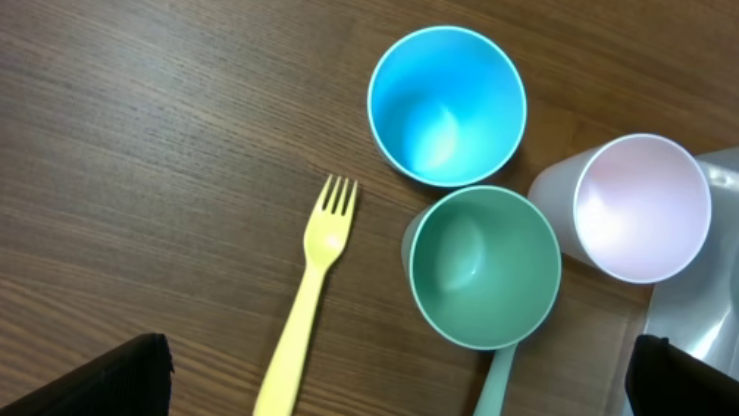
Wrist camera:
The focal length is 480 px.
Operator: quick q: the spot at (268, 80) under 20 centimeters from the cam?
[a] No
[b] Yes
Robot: a
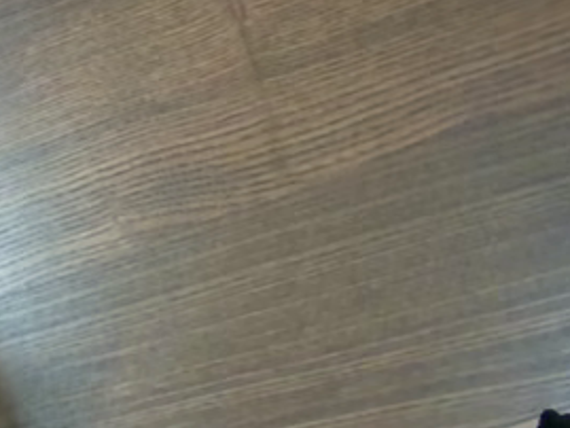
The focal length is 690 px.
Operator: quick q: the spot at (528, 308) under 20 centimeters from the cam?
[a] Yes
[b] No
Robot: b
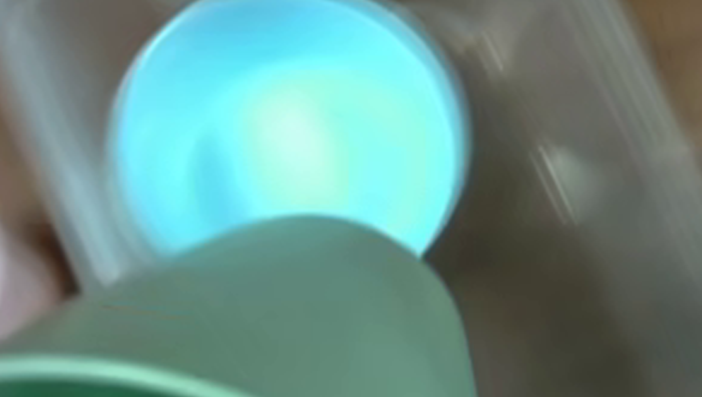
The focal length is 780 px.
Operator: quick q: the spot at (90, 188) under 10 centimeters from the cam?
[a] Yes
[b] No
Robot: b
